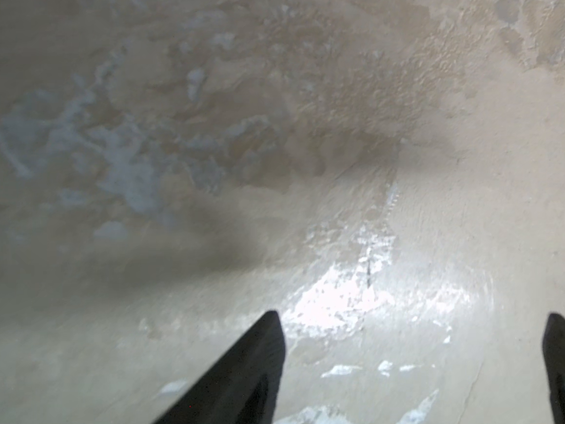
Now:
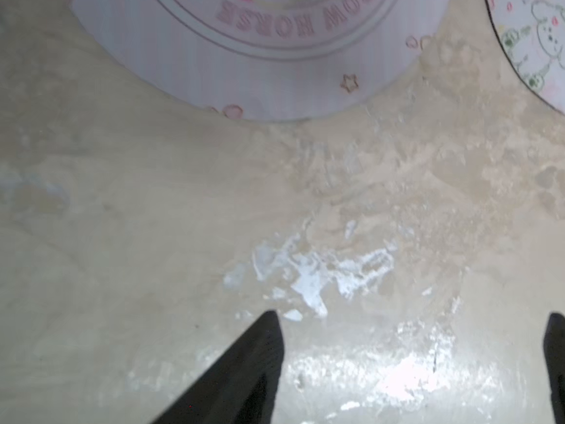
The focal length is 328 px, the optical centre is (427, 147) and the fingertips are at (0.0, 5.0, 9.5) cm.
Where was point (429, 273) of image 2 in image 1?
[346, 150]
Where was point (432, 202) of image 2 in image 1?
[338, 40]
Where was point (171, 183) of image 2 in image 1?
out of view
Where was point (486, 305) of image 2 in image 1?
[435, 189]
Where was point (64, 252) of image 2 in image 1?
out of view
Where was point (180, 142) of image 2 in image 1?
out of view
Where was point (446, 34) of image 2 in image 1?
out of view
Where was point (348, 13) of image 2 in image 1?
out of view
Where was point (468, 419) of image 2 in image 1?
[421, 336]
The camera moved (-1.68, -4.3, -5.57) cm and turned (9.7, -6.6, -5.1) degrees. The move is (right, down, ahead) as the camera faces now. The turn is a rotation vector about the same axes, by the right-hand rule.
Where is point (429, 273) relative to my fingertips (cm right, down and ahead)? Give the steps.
In image 1: (346, 150)
Lens distortion: small, but non-square pixels can throw off triangulation
Estimated depth ~ 17.2 cm
Right of the camera ~ 0.1 cm
Down from the camera ~ 6.2 cm
Offset = (right, down, depth) - fingertips = (0.1, 6.2, 17.2) - (0.0, 5.0, 9.5) = (0.1, 1.2, 7.7) cm
Is that point where the fingertips would close? no
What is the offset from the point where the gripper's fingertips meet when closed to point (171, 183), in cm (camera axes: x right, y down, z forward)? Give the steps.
In image 1: out of view, so can't triangulate
Estimated depth ~ 13.8 cm
Right of the camera = (x - centre x) * depth / focal length = (171 - 427) * 13.8 / 328 = -10.8 cm
Down from the camera = (y - centre y) * depth / focal length = (183 - 147) * 13.8 / 328 = 1.5 cm
Offset = (right, down, depth) - fingertips = (-10.8, 1.5, 13.8) - (0.0, 5.0, 9.5) = (-10.8, -3.5, 4.3) cm
Is that point where the fingertips would close? no
